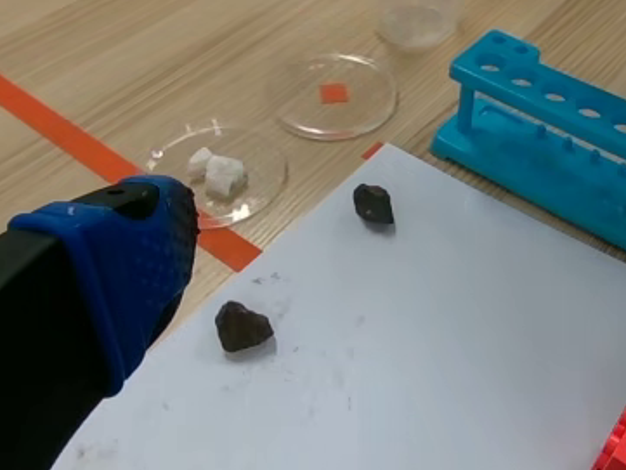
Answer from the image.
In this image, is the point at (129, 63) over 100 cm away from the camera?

No.

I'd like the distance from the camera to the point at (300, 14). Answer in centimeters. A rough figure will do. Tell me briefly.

Measured from the camera, the point at (300, 14) is 57 cm away.

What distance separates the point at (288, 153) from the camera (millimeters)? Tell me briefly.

Looking through the camera, the point at (288, 153) is about 458 mm away.

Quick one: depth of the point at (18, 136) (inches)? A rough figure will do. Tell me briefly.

The point at (18, 136) lies at roughly 19 in from the camera.

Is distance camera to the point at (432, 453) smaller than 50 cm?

Yes.

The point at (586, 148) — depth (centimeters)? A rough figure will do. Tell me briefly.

The point at (586, 148) is at a depth of 42 cm.

